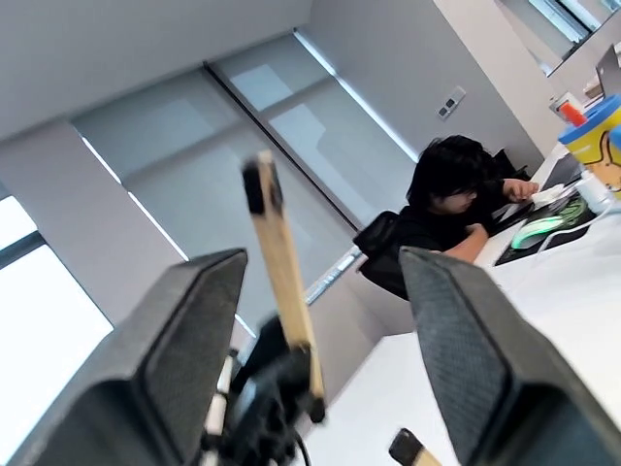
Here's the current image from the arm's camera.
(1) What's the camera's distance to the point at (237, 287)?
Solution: Roughly 0.093 m.
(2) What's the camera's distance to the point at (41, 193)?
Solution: Roughly 1.591 m.
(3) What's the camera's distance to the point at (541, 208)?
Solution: Roughly 0.851 m.
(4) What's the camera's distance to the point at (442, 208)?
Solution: Roughly 1.021 m.
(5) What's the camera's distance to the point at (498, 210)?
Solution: Roughly 1.068 m.
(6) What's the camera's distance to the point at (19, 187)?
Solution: Roughly 1.567 m.
